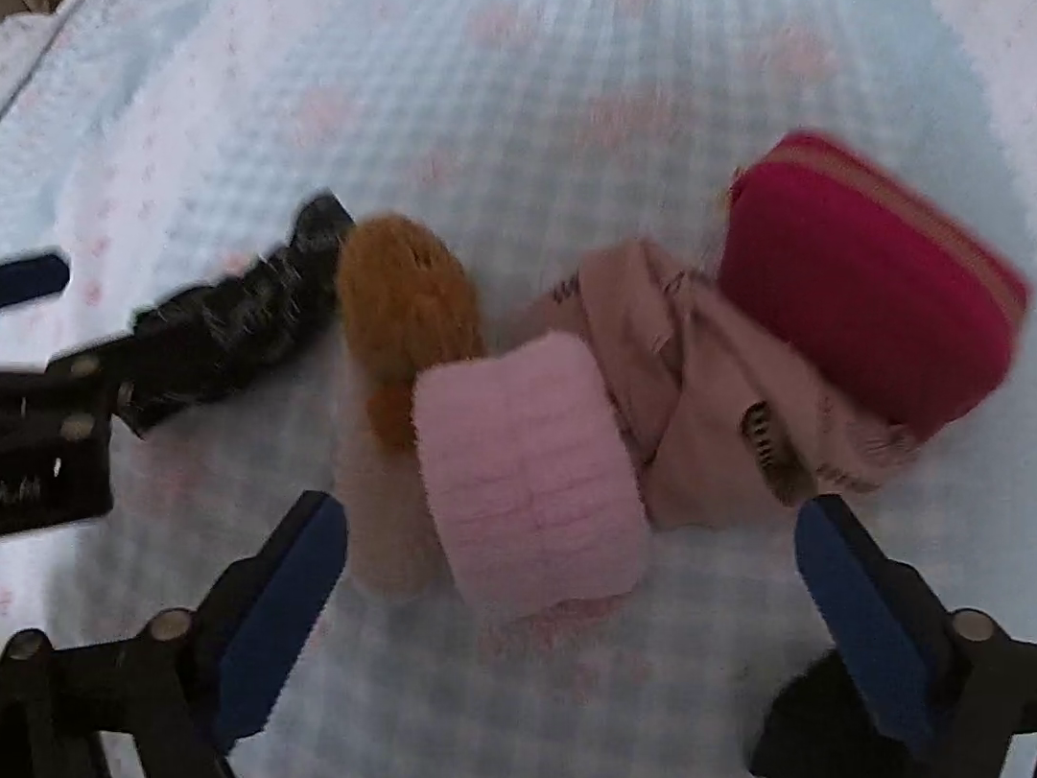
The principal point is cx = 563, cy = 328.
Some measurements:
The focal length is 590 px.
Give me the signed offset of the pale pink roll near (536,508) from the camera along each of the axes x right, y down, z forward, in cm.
[-0.6, 3.9, 12.4]
